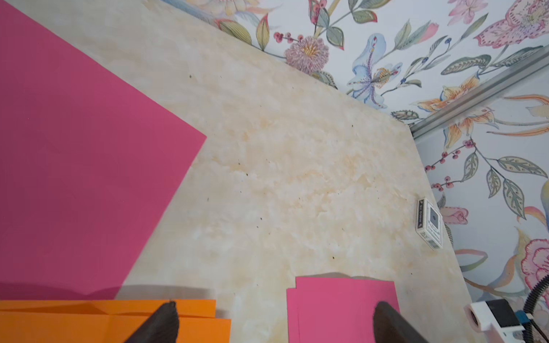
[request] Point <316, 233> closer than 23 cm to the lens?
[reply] no
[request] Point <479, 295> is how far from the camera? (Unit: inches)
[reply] 23.0 in
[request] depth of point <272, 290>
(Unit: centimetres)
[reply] 28.0 cm
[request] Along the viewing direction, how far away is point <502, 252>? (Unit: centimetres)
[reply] 56.3 cm
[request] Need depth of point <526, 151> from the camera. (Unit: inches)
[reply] 22.0 in
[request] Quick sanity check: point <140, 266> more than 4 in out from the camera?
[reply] yes
